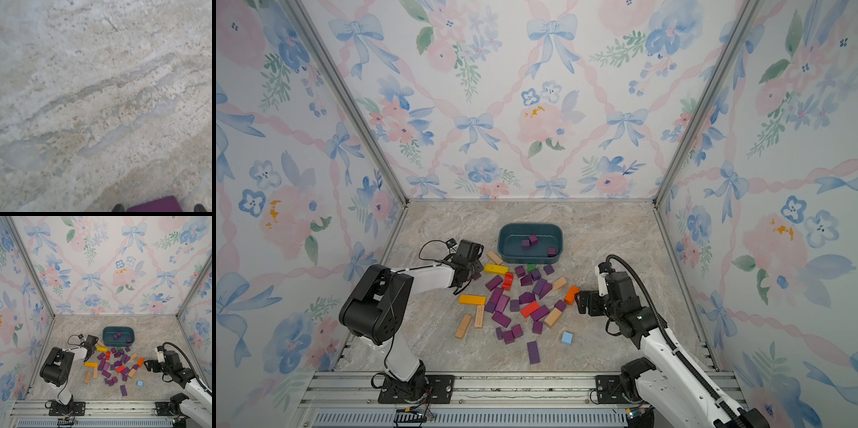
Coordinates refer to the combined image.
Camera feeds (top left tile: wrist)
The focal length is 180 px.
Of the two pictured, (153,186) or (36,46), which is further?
(36,46)

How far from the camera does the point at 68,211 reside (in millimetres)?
102

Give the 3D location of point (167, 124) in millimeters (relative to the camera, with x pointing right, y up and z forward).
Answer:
(38, -11, 105)

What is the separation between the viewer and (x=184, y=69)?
11.0cm

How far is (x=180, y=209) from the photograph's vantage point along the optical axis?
0.083 meters

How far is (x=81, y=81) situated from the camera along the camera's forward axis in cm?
11.4

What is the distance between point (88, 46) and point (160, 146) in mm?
72

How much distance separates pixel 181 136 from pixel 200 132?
0.043 feet

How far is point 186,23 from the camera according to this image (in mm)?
116

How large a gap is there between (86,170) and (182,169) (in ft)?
0.179

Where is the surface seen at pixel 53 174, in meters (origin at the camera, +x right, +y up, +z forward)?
(-0.025, -0.034, 0.106)

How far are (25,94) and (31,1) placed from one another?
0.173 ft

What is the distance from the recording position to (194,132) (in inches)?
4.04

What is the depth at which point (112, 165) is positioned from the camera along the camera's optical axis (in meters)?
0.104

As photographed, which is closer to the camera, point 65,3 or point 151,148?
point 151,148

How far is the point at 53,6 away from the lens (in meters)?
0.124

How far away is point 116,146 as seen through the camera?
0.106 m

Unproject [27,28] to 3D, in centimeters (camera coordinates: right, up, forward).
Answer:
(-4.2, 4.2, 12.2)

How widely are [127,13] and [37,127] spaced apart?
3.29 inches

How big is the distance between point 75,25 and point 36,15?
0.85 inches
